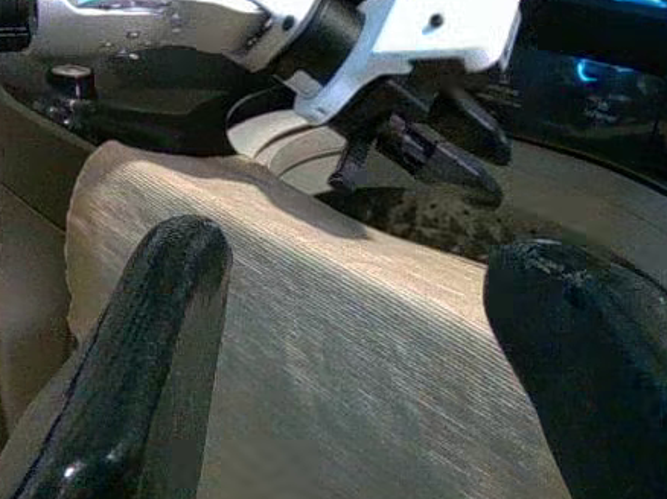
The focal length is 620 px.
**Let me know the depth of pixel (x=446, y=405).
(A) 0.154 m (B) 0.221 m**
B

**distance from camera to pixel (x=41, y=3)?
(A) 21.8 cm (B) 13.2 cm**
A

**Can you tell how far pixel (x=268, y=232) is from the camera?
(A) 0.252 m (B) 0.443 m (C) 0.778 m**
A

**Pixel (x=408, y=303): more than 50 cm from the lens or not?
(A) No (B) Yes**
A

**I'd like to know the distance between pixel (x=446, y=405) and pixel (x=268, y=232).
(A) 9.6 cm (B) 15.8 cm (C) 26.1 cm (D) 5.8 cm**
A

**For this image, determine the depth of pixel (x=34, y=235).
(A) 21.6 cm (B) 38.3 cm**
B

